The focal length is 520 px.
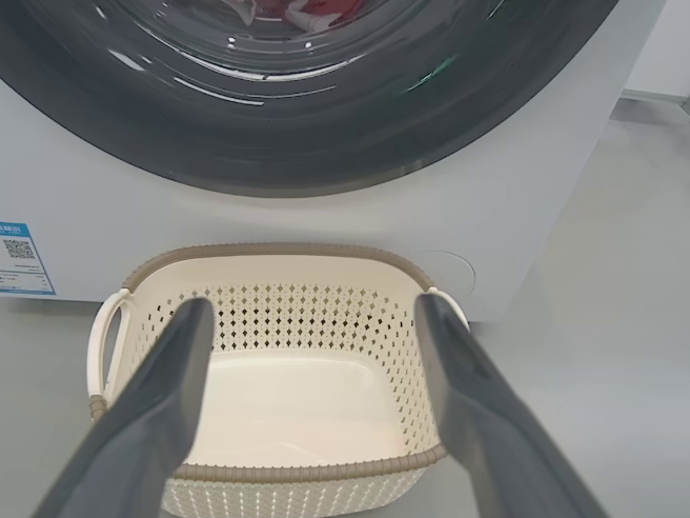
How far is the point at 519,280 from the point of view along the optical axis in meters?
0.542

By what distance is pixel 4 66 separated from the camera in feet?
1.014

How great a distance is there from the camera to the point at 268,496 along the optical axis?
0.348m

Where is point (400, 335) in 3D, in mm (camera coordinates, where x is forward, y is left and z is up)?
(489, -53, -71)

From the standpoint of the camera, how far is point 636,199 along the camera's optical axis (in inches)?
33.19

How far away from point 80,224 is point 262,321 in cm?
19.7

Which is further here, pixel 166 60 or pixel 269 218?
pixel 269 218

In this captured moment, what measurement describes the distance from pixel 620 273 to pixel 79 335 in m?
0.670

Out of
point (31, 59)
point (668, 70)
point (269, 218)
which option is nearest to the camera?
point (31, 59)

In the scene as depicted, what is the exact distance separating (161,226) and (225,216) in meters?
0.064

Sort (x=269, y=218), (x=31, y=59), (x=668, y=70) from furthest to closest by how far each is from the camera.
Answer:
(x=668, y=70)
(x=269, y=218)
(x=31, y=59)

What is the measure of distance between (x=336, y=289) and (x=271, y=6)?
0.849 feet

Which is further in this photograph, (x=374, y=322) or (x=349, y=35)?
(x=374, y=322)

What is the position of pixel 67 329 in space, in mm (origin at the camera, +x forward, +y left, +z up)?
(485, 272, -69)

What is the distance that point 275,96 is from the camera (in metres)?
0.357

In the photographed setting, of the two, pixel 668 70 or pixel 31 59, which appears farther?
pixel 668 70

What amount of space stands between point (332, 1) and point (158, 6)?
0.400 feet

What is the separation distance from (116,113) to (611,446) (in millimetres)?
539

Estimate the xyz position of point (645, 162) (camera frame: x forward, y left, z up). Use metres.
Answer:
(0.938, -0.536, 0.173)

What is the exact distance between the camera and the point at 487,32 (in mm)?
328

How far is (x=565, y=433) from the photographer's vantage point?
51.9 centimetres

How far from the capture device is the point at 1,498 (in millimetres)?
369

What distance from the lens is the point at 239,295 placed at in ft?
1.620
